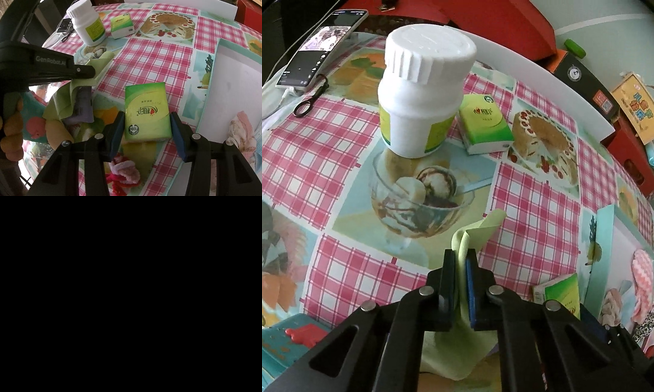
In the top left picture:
| closest to lens, the teal-rimmed box @ (218, 64) or the green tissue pack @ (147, 113) | the green tissue pack |
| estimated width of the green tissue pack @ (147, 113) | 1.8 inches |
| estimated 3D distance, the green cloth @ (62, 103) to the purple cloth @ (84, 105) | 1.4 inches |
